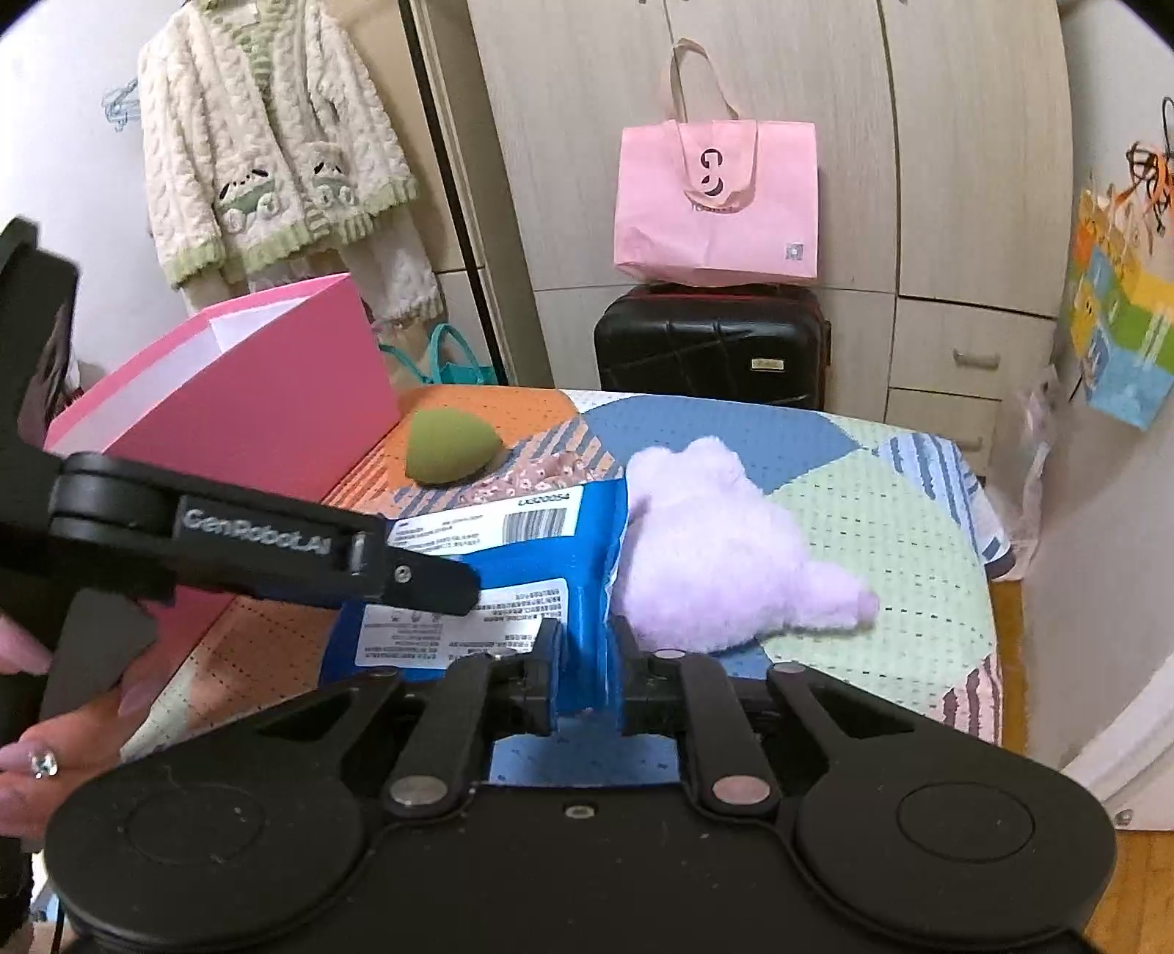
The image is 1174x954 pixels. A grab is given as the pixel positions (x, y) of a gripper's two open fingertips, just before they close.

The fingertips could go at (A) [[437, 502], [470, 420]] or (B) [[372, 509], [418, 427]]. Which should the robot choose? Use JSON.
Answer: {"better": "A", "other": "slips"}

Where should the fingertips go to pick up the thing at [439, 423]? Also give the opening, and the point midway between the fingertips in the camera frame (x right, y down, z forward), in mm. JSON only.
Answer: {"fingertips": [[391, 480], [517, 435]], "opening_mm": 75, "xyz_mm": [-70, -30, 301]}

